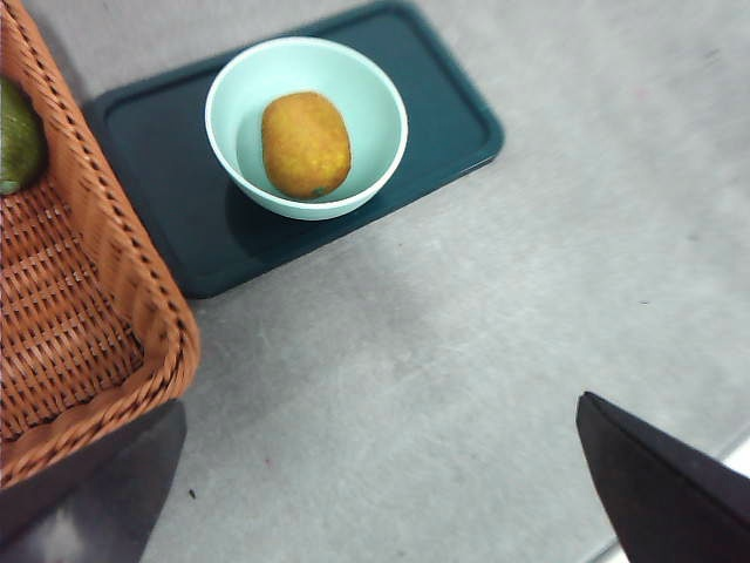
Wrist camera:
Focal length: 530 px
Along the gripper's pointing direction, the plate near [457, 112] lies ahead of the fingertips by thirteen inches.
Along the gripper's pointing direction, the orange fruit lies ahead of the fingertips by nine inches.
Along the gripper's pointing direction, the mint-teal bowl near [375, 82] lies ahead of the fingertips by eleven inches.
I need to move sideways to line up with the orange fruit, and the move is two inches to the left.
